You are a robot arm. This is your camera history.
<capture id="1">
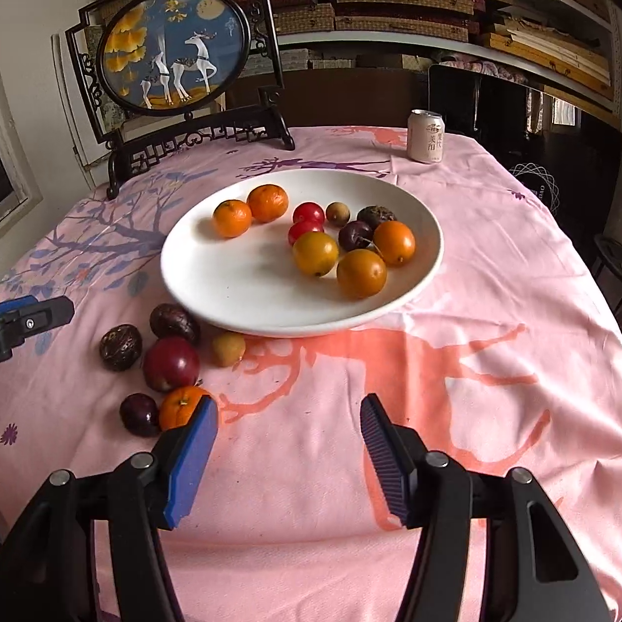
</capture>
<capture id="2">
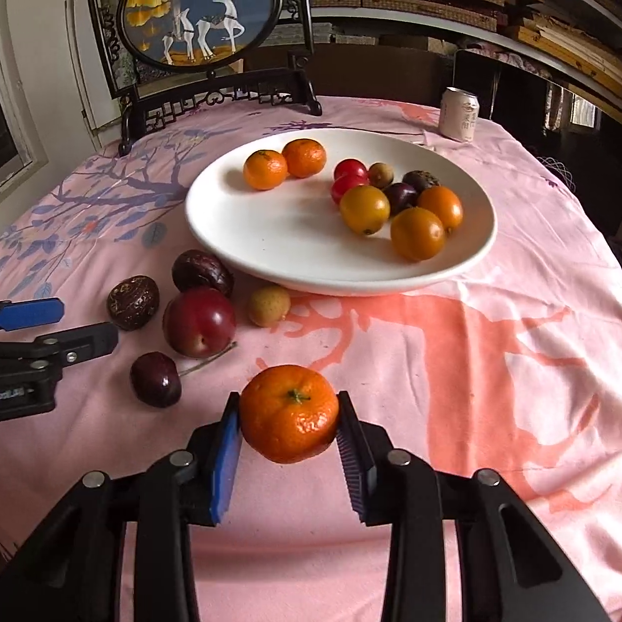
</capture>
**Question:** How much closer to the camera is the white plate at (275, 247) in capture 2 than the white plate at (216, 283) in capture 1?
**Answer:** 0.045 meters

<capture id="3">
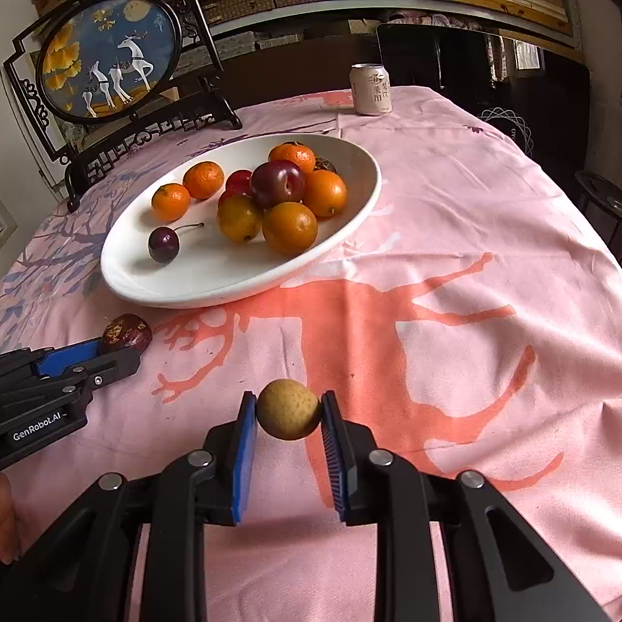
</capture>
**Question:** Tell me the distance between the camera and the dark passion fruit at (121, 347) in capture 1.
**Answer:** 0.206 meters

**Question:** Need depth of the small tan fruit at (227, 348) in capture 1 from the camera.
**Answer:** 0.196 meters

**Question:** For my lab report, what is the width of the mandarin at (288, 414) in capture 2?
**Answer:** 0.035 meters

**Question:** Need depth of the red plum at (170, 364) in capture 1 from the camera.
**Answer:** 0.179 meters

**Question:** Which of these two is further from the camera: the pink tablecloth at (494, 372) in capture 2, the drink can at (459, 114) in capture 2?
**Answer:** the drink can

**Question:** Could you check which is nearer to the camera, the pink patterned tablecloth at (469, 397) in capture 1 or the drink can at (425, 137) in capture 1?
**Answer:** the pink patterned tablecloth

